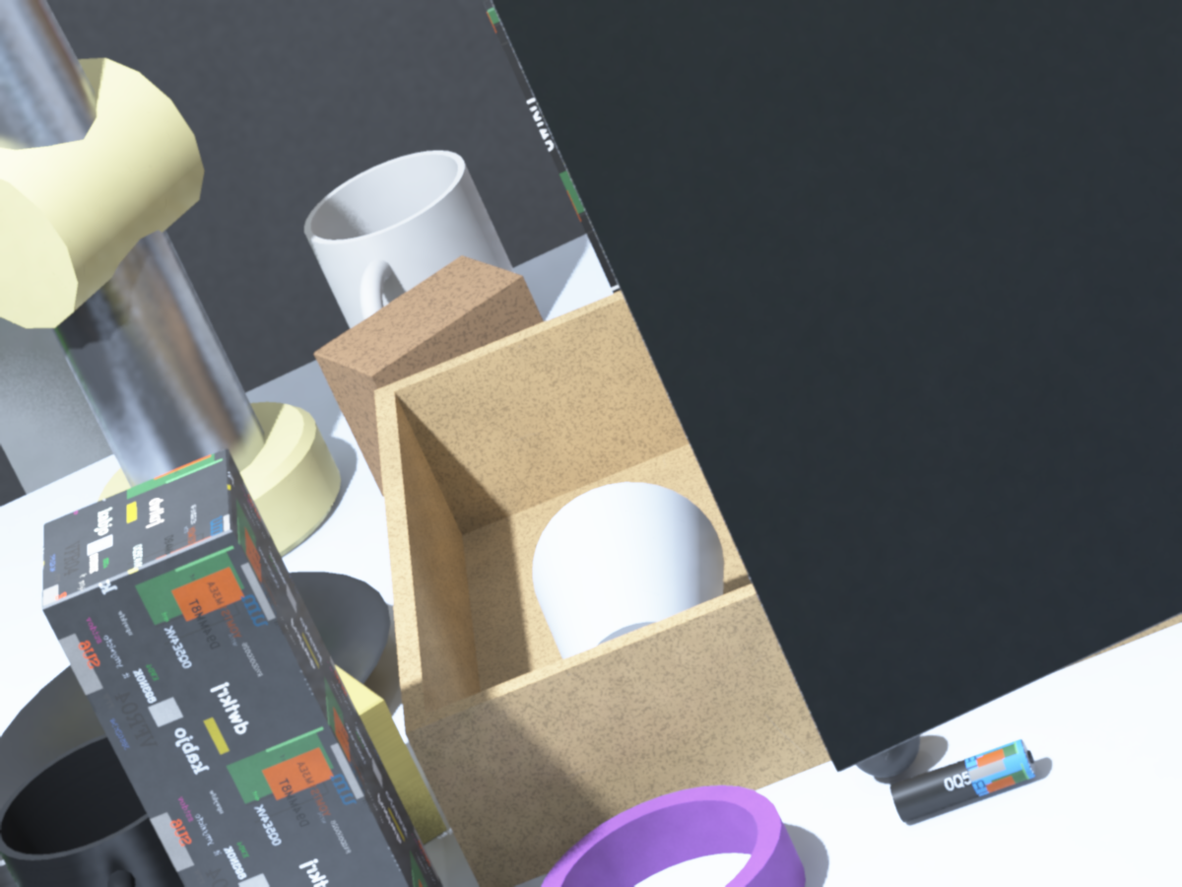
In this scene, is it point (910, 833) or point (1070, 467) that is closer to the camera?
point (1070, 467)

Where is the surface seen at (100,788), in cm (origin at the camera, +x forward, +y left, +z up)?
(197.9, 18.3, -12.9)

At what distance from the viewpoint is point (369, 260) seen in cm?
231.1

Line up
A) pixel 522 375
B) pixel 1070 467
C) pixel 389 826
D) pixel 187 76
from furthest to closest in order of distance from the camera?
pixel 187 76 → pixel 522 375 → pixel 389 826 → pixel 1070 467

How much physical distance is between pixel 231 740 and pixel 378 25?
301.1 cm

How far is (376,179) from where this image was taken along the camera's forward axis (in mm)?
2372

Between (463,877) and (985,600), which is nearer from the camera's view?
(985,600)

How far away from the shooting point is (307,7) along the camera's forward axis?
4911 mm

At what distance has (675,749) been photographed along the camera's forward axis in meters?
1.927

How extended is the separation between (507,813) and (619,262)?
43.0 centimetres

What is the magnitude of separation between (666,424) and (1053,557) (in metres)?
0.595

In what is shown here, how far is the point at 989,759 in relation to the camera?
1863 millimetres

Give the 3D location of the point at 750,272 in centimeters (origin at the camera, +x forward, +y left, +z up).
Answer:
(155.6, -4.7, 5.0)

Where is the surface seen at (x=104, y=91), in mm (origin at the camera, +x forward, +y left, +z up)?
(2223, 204, 148)

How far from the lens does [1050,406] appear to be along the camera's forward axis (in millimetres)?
1591

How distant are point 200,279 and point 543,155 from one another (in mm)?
311

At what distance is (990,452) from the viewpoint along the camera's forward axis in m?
1.593

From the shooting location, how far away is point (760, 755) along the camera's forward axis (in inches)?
75.99

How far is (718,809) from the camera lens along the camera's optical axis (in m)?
1.894

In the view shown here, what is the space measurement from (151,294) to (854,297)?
716 mm

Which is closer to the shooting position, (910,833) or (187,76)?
(910,833)

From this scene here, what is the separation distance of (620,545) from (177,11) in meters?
3.117

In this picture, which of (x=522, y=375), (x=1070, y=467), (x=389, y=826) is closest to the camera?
(x=1070, y=467)
